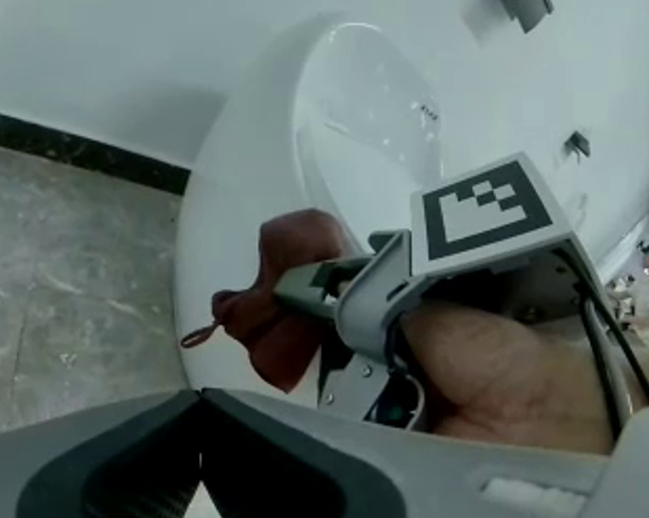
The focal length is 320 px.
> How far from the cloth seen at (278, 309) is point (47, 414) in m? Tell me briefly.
Just about 0.385m.
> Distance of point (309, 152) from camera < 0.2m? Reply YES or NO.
NO
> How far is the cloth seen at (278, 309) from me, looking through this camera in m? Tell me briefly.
Around 0.247m.
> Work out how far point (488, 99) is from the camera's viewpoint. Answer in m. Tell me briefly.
Roughly 1.074m from the viewpoint.
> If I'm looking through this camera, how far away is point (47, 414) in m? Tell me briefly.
Maybe 0.307m.
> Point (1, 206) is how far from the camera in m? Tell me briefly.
I'd say 0.402m.
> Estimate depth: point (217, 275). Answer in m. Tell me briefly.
About 0.419m from the camera.
